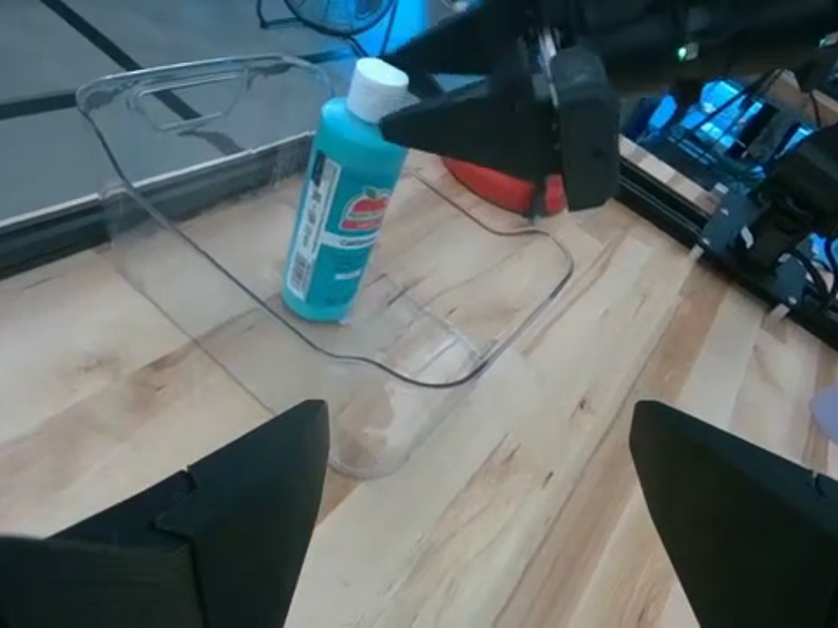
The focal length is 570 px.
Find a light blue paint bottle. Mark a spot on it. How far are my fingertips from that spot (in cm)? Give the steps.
Where the fingertips would meet: pixel (494, 418), depth ≈ 11.0 cm
Light blue paint bottle: pixel (337, 199), depth ≈ 30.8 cm
Forward = object depth - fingertip depth = 30.8 - 11.0 = 19.8 cm
Right of the fingertips ≈ -6.7 cm
Down from the fingertips ≈ -8.4 cm
Total distance = sqrt(forward^2 + right^2 + down^2) = sqrt(19.8^2 + (-6.7)^2 + (-8.4)^2) = 22.5 cm
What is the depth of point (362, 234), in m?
0.329
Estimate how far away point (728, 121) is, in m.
2.837
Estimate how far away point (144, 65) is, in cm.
207.5
